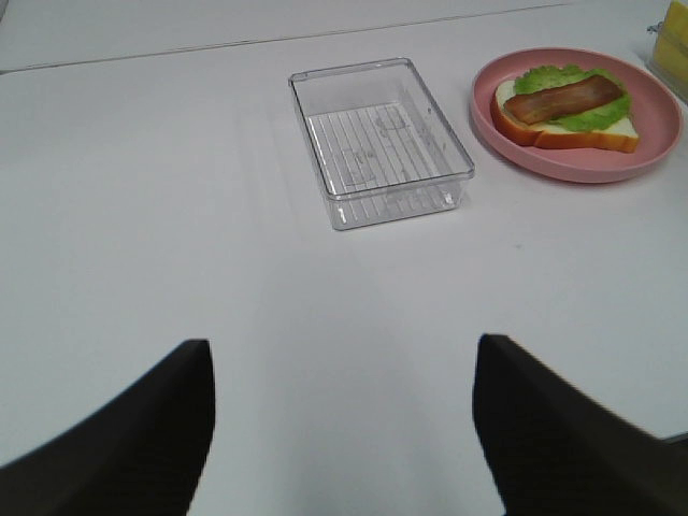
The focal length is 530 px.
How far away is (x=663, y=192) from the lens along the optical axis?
50.9 cm

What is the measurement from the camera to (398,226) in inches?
18.99

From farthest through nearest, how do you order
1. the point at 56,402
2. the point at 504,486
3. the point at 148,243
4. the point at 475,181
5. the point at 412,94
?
the point at 412,94
the point at 475,181
the point at 148,243
the point at 56,402
the point at 504,486

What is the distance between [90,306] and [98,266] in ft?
0.136

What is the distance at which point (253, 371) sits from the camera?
1.275 feet

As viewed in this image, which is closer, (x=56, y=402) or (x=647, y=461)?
(x=647, y=461)

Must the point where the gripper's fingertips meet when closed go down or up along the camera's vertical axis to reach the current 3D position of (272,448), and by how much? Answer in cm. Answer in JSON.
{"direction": "down", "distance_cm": 11.0}

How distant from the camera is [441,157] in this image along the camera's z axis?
539 mm

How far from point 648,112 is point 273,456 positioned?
0.509 meters

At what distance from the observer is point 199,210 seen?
1.622 feet

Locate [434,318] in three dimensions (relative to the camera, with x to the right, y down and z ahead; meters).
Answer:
(0.073, 0.066, 0.418)

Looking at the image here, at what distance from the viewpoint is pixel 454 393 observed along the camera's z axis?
1.237 ft

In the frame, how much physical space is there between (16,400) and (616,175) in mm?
528

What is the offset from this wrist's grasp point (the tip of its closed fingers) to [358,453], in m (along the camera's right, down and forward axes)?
(0.011, 0.112, 0.229)

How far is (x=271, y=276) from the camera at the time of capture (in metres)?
0.445

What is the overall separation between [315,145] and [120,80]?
28.1 centimetres

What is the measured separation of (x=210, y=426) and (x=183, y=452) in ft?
0.056

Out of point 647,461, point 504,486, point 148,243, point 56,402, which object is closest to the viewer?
point 647,461

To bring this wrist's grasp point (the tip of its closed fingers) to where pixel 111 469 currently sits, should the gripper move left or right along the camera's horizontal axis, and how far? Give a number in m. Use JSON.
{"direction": "left", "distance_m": 0.030}

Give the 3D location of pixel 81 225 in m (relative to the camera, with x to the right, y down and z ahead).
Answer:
(-0.235, -0.008, 0.482)

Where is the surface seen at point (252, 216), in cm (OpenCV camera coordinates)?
(-8.3, -1.7, 49.0)

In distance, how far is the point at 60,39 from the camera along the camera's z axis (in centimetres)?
69.4

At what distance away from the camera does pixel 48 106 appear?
0.598m

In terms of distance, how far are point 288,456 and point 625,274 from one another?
12.16 inches

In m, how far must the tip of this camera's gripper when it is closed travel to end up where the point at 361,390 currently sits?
0.270

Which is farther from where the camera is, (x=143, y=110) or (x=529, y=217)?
(x=143, y=110)

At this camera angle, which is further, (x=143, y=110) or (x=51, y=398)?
(x=143, y=110)
